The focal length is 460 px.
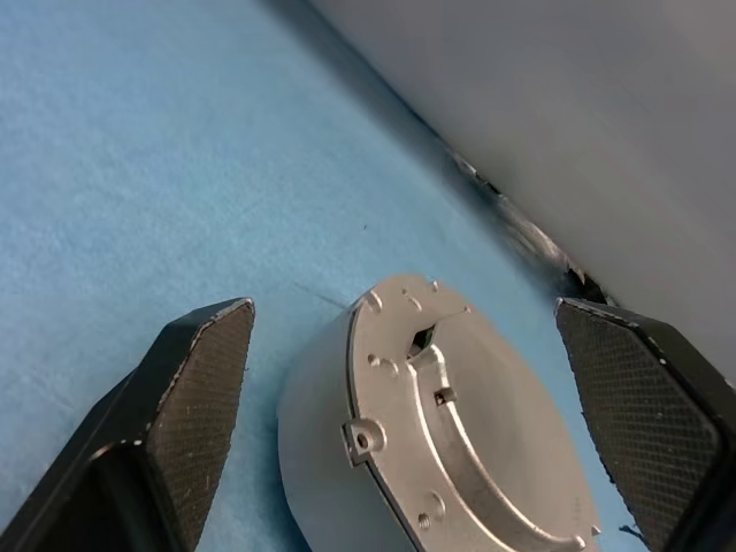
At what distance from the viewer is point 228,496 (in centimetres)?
12.3

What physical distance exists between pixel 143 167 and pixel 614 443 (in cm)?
18.9

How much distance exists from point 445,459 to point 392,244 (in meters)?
0.207

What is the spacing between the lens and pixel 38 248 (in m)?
0.132

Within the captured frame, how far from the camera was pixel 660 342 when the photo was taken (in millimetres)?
72

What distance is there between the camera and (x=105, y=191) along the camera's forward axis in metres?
0.163

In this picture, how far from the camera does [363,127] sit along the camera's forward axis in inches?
16.10

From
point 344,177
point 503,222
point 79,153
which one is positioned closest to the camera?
point 79,153

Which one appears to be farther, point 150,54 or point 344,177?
point 344,177

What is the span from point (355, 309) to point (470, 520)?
6.0 centimetres

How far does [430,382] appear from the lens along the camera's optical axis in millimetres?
116

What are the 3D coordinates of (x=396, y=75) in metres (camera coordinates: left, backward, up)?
(-0.029, -0.469, 0.213)

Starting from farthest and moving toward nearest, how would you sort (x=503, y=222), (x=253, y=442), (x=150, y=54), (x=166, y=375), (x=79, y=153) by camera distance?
1. (x=503, y=222)
2. (x=150, y=54)
3. (x=79, y=153)
4. (x=253, y=442)
5. (x=166, y=375)

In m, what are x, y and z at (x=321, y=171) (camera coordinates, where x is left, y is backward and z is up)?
(0.031, -0.297, 0.070)

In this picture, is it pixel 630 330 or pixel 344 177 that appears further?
pixel 344 177

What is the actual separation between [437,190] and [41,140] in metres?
0.335

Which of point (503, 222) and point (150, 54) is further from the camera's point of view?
point (503, 222)

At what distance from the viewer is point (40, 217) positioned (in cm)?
13.9

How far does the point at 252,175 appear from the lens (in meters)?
0.238

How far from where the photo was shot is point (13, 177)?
0.141 m

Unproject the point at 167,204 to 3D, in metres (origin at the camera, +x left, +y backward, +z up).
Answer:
(0.081, -0.181, 0.030)

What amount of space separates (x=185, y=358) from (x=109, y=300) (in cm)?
8.5

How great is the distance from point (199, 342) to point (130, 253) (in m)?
0.098
